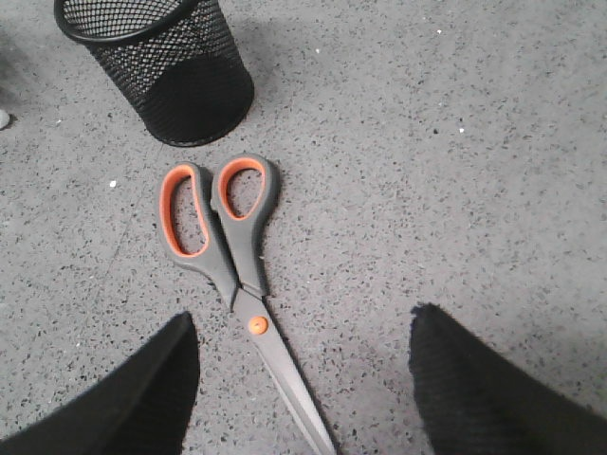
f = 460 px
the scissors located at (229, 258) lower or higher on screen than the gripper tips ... higher
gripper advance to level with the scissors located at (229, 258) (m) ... 0.14
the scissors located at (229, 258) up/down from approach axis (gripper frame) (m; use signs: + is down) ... 0.05
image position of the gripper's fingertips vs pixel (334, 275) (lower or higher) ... lower
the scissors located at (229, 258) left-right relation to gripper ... left
